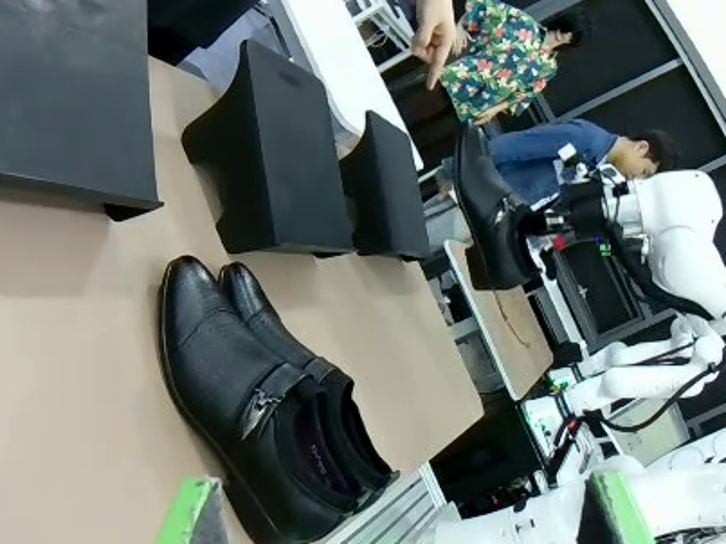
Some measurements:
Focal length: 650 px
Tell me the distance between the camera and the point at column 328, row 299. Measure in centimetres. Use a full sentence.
The scene depth at the point at column 328, row 299 is 88.2 cm.

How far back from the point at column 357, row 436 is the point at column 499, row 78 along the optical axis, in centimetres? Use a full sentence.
How much farther the point at column 499, row 78 is than the point at column 357, row 436 from the camera: 255.2 cm.

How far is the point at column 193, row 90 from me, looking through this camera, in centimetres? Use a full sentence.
The point at column 193, row 90 sits 79.8 cm from the camera.

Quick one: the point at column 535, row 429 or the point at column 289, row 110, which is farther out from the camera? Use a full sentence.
In terms of distance to the camera, between the point at column 289, row 110 and the point at column 535, row 429 the larger belongs to the point at column 535, row 429.

